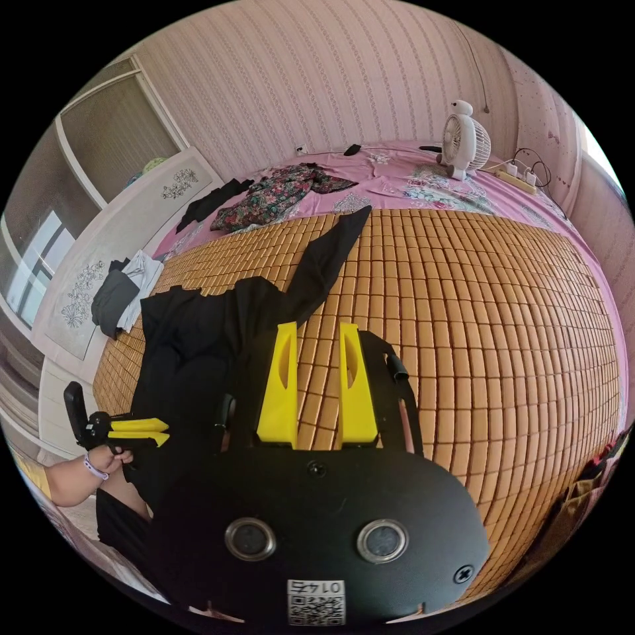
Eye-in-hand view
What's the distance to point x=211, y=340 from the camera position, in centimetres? It's roughly 34.0 cm from the lens.
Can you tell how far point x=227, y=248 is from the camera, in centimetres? Roughly 53.2 cm from the viewpoint.
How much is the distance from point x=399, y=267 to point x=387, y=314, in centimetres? Somewhere around 9.9 cm.
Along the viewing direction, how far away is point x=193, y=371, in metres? About 0.299 m.
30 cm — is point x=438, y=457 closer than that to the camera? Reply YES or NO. YES
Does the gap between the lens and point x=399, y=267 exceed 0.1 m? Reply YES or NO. YES
